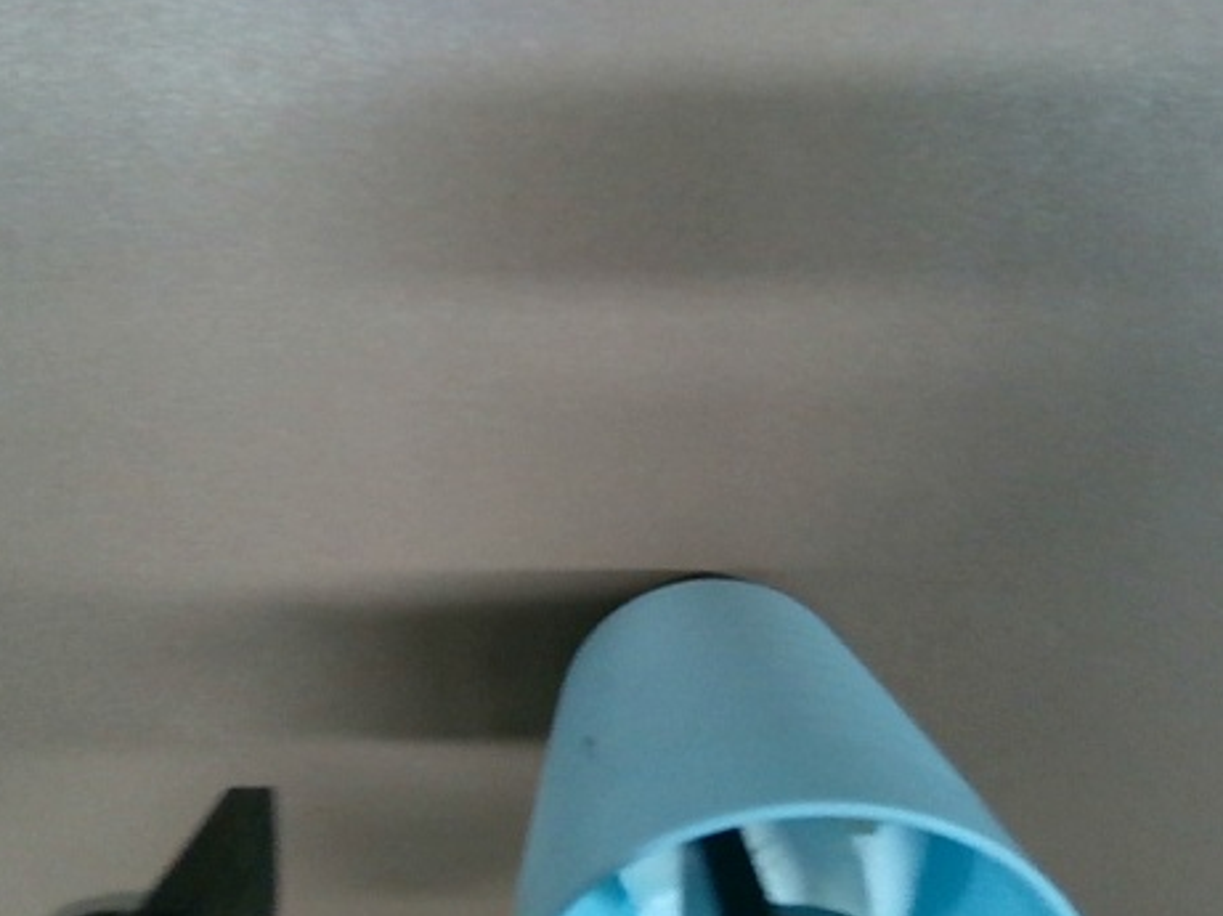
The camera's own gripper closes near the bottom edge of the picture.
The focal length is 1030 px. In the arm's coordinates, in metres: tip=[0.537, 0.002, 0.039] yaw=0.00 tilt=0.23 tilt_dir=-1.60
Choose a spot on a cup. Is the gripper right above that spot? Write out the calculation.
Cup: at (746, 715)
Going straight down, the gripper lands at: (490, 728)
Error right in the picture: about 0.040 m
Error up in the picture: about 0.037 m
Picture right, in the arm's axes = (cos(yaw), sin(yaw)) = (cos(0.00), sin(0.00)) = (1.000, 0.000)
Picture up, in the arm's axes = (-sin(yaw), cos(yaw)) = (0.000, 1.000)
Move = error right * picture right + error up * picture up = 0.040 * (1.000, 0.000) + 0.037 * (0.000, 1.000) = (0.040, 0.037) m
New position = tip + move = (0.537, 0.002) + (0.040, 0.037) = (0.577, 0.039) m
Length of the move = sqrt(0.040^2 + 0.037^2) = 0.054 m
Lined up (within 0.02 m)? 0.054 >= 0.02, so no
